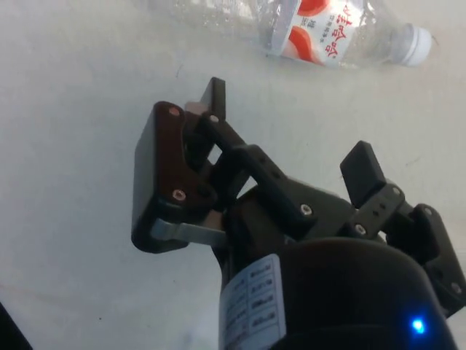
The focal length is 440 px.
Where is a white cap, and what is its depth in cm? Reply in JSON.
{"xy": [418, 51], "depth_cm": 35.8}
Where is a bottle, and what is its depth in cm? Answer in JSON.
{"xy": [329, 33], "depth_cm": 33.3}
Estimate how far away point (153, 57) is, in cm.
40.1
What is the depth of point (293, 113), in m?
0.437
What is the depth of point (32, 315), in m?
0.622
